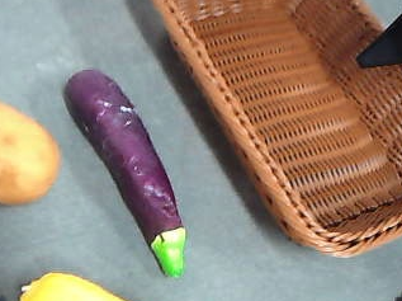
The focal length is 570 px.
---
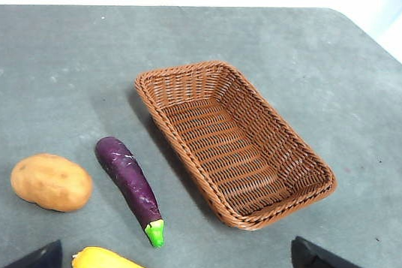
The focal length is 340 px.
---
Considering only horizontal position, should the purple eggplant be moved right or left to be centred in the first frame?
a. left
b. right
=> b
